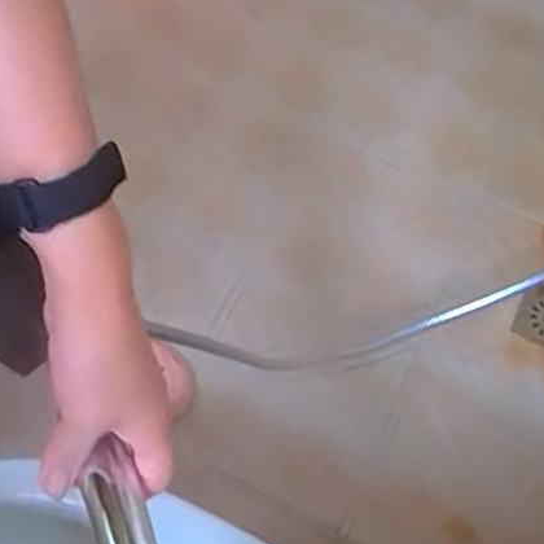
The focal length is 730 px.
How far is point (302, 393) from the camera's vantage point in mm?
1138

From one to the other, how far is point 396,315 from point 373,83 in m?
0.485

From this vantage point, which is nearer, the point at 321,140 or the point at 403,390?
the point at 403,390

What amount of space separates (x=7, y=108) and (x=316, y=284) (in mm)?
871

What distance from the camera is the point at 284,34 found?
1.427 metres

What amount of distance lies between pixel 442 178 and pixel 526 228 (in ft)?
0.551

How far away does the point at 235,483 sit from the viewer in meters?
1.045

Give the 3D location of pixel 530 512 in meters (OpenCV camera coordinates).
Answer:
(0.368, 0.342, 1.047)

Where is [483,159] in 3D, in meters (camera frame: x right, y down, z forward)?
(0.379, -0.201, 1.298)

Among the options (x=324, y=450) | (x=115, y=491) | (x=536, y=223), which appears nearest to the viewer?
(x=115, y=491)

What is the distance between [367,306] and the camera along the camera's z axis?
1.155 meters

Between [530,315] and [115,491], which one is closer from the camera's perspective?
[115,491]

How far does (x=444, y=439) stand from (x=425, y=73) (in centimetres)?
70.5

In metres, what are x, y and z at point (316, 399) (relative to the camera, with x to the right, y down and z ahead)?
(0.069, 0.198, 1.136)

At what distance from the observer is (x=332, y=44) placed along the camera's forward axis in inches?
56.19

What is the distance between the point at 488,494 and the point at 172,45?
945 millimetres

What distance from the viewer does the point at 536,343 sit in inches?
45.27

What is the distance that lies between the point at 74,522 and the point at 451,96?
1.000 meters

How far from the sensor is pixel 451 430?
111.9 centimetres

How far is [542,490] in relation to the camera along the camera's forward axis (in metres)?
1.061

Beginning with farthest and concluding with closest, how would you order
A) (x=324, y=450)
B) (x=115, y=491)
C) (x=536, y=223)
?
(x=536, y=223)
(x=324, y=450)
(x=115, y=491)

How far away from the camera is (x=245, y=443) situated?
42.57 inches
